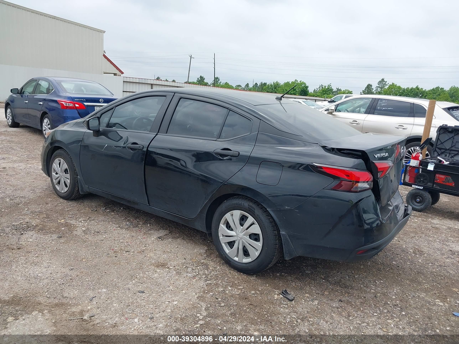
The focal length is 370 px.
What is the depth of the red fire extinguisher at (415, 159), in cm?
553.5
